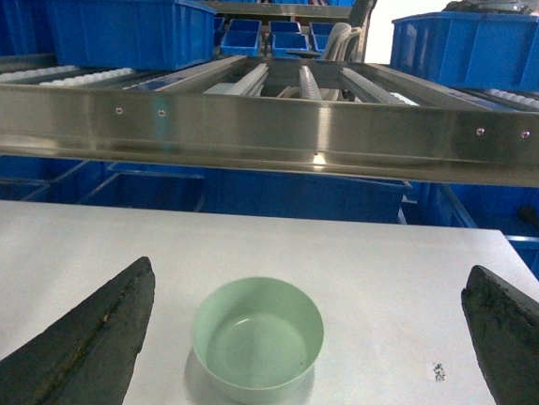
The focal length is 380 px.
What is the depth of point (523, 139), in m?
0.499
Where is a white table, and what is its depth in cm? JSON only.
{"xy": [391, 264], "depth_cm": 49.6}
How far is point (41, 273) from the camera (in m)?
0.448
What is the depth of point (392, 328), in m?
0.402
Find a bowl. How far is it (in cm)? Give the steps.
Location: (259, 337)
Edges: (211, 375), (305, 294)
Apparent span = √((305 − 211)² + (375 − 294)²) = 124 px
Physical span ≈ 11.8 cm
Depth = focal length × physical span ÷ apparent span = 380 × 11.8 ÷ 124 = 36.2 cm
